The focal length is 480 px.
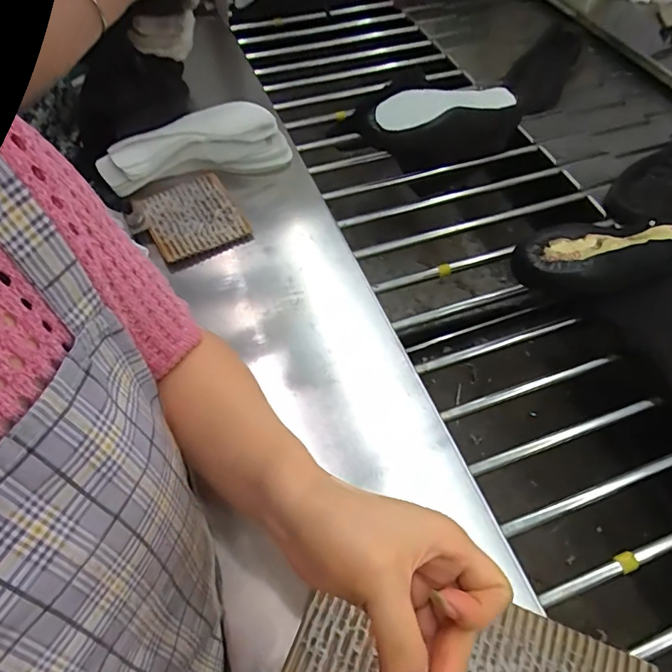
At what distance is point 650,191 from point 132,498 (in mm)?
795

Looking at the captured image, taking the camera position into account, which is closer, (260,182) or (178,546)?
(178,546)

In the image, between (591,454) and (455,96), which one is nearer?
(591,454)

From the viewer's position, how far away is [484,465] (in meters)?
0.510

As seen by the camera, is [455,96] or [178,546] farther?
[455,96]

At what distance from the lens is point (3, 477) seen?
0.197 metres

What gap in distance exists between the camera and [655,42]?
914 mm

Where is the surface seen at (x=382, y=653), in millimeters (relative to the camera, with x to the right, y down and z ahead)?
(21, 143, 218)

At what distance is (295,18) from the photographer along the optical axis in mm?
1002

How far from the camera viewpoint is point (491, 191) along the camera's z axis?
2.489 ft

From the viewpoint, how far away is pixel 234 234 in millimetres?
603

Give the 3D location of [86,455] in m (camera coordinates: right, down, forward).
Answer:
(-0.117, 0.056, 0.226)

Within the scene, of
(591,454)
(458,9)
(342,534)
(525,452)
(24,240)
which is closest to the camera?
(24,240)

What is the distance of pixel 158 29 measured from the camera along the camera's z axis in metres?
0.650

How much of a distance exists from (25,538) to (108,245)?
0.493 feet

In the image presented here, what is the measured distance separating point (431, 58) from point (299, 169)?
44.5 centimetres

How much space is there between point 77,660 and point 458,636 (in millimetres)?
182

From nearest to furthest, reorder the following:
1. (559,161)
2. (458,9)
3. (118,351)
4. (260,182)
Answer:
1. (118,351)
2. (260,182)
3. (559,161)
4. (458,9)

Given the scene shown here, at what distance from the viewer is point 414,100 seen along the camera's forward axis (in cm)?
68.5

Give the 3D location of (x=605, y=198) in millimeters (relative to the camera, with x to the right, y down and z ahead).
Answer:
(406, -207, 727)

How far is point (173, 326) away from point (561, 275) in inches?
15.55

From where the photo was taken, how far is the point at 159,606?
277 millimetres

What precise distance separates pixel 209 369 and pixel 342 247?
28.6 centimetres
